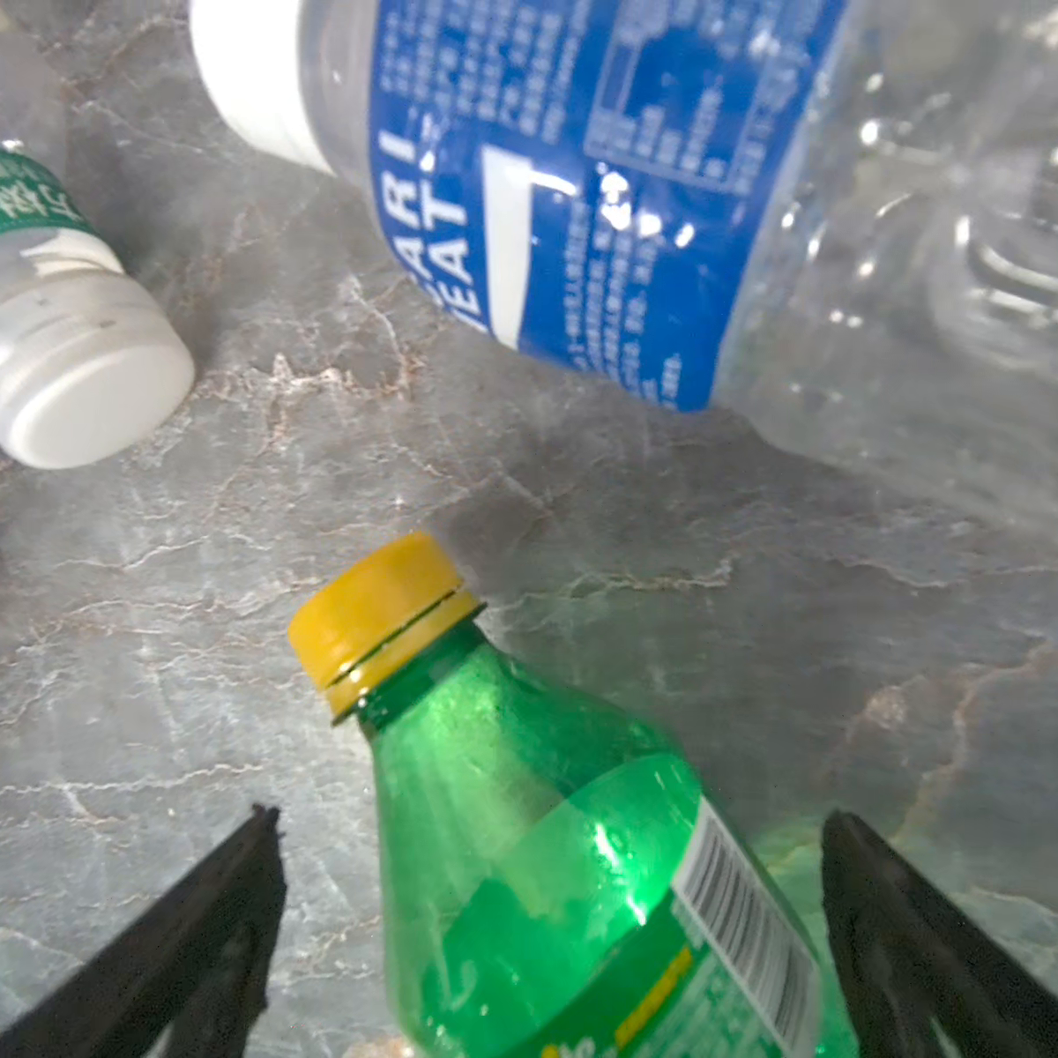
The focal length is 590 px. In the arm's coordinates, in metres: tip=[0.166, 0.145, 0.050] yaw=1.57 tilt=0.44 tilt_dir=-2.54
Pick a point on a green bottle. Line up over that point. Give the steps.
Green bottle: at (473, 733)
Going straight down, the gripper lands at: (544, 849)
Error right in the image ≈ -0.010 m
Error up in the image ≈ 0.019 m
Image right, in the arm's axes = (cos(yaw), sin(yaw)) = (cos(1.57), sin(1.57)) = (0.001, 1.000)
Image up, in the arm's axes = (-sin(yaw), cos(yaw)) = (-1.000, 0.001)
Move = error right × image right + error up × image up = -0.010 × (0.001, 1.000) + 0.019 × (-1.000, 0.001) = (-0.019, -0.010) m
Goal = tip + move = (0.166, 0.145) + (-0.019, -0.010) = (0.147, 0.135) m
Distance to move = √((-0.019)² + (-0.010)²) = 0.021 m
Lined up to begin with (within 0.02 m)? 0.021 ≥ 0.02, so no
